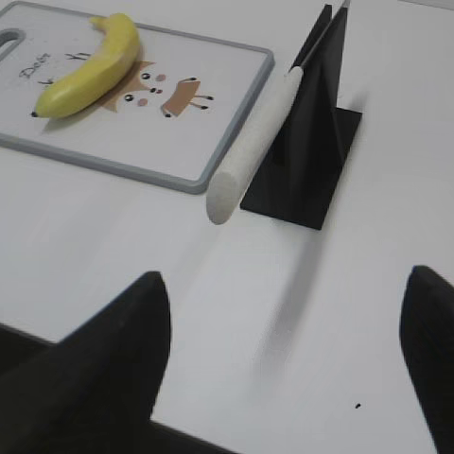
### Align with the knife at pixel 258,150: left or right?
left

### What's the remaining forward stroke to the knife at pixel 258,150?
16.6 cm

